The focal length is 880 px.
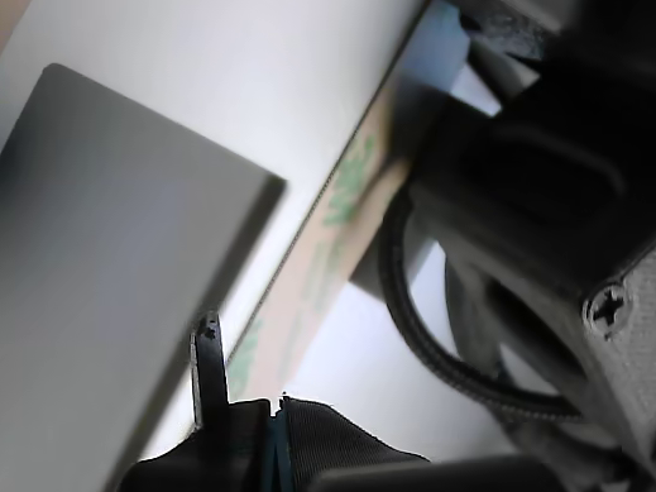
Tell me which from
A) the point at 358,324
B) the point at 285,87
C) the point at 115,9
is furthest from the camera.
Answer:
the point at 358,324

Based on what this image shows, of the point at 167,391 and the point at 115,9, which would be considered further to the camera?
the point at 167,391

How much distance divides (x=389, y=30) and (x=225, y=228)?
0.06 metres

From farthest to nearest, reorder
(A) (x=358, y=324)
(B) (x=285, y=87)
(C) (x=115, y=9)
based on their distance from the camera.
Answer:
(A) (x=358, y=324) > (B) (x=285, y=87) > (C) (x=115, y=9)

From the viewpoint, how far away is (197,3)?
14.3cm

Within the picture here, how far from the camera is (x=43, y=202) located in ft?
0.45

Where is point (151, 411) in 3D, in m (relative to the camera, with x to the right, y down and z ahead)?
(-0.041, 0.038, 0.193)

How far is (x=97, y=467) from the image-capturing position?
18.5 cm

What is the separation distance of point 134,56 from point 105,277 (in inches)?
1.73

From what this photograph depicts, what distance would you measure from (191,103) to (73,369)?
0.06 metres

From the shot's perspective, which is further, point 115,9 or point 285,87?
point 285,87

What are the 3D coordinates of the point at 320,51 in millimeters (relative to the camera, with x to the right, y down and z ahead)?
(-2, -40, 177)

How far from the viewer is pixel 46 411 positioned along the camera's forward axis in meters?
0.16

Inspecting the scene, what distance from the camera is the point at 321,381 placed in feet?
0.84

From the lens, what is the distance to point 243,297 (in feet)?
0.66

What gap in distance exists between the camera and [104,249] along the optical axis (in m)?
0.16

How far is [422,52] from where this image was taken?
20.7 cm

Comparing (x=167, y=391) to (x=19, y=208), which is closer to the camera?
(x=19, y=208)

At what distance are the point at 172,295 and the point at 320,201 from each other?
45mm

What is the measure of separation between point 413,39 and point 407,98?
0.02 m

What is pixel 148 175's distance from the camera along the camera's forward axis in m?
0.16

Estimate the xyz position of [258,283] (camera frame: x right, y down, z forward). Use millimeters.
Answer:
(-16, 9, 202)
